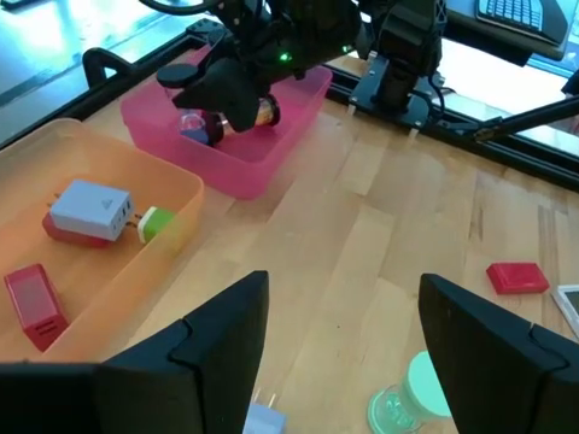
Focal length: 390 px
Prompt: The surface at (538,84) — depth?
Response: 80 centimeters.

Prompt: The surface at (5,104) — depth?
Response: 179 centimeters.

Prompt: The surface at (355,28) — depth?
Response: 37 centimeters.

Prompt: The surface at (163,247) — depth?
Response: 36 centimeters.

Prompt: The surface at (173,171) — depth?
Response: 40 centimeters.

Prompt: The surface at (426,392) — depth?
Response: 25 centimeters.

